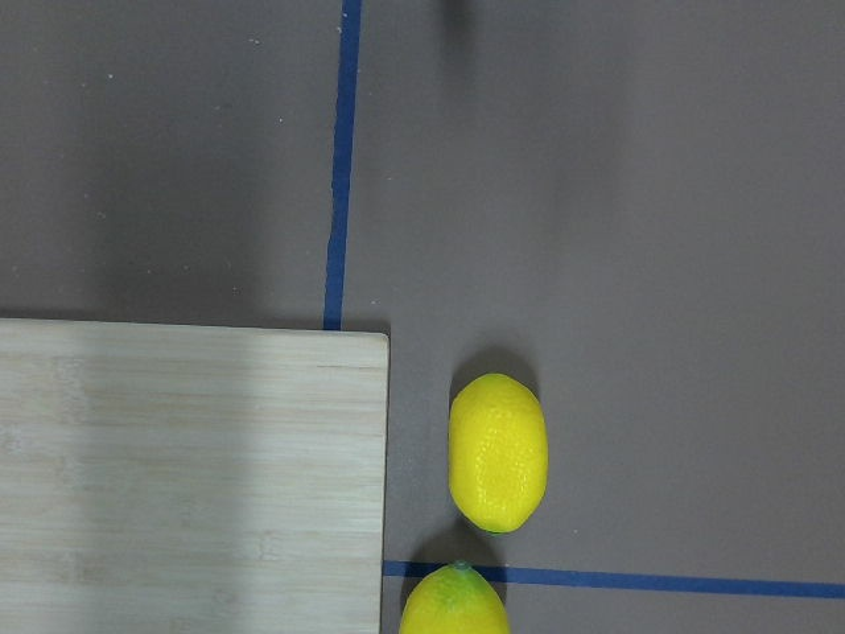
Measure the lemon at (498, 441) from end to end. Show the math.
True size ≈ 8.1 cm
Opposite edges: (498, 374), (498, 531)
Size in pixels = 531 − 374 = 157 px
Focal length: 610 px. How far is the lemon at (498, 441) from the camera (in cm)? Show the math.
Distance = focal length × true size / size in pixels = 610 × 8.1 / 157 = 31.5 cm
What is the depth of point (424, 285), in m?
0.34
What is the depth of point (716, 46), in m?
0.33
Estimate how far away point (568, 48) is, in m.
0.33
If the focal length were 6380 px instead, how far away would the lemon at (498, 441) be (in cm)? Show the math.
Distance = focal length × true size / size in pixels = 6380 × 8.1 / 157 = 329.2 cm
